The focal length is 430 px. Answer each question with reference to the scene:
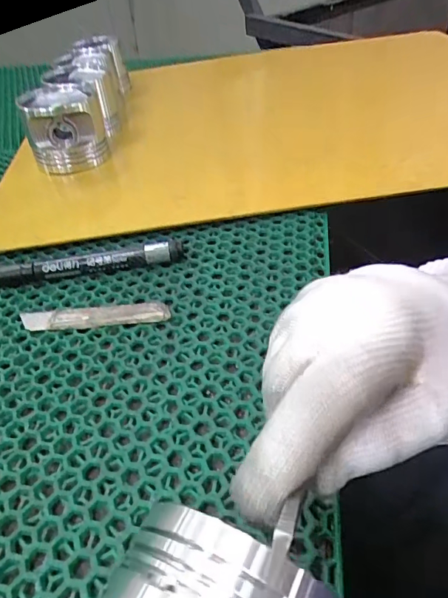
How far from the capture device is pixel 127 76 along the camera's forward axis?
0.621 m

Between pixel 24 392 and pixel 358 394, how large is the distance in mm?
207

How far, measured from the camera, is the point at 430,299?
0.156 meters

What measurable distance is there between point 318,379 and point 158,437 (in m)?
0.127

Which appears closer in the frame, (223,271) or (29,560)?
(29,560)

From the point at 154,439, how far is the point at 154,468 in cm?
1.6

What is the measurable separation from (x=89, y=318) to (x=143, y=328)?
3.9 centimetres

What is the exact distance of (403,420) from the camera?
14.4 centimetres

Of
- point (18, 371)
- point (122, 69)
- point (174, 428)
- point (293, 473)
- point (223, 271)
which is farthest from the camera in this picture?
point (122, 69)

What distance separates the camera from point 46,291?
0.322m

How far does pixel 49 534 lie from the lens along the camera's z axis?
202 mm

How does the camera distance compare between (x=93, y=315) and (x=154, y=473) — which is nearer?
(x=154, y=473)

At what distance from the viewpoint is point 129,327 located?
0.289m

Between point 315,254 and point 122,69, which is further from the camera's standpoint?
point 122,69

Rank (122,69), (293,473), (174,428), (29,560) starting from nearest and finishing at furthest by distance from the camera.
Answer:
1. (293,473)
2. (29,560)
3. (174,428)
4. (122,69)

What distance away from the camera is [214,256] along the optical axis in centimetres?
33.6

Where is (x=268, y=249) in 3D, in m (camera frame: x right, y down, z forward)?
(0.035, -0.039, 0.336)

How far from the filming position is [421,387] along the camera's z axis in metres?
0.151

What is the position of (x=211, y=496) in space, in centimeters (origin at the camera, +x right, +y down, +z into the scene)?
(-0.6, 9.5, 20.6)

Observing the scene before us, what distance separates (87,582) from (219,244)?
0.783 feet

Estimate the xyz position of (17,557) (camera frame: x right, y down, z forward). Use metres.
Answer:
(-0.093, 0.116, 0.192)

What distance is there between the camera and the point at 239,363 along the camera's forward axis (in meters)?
0.261

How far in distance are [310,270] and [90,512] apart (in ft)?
0.688
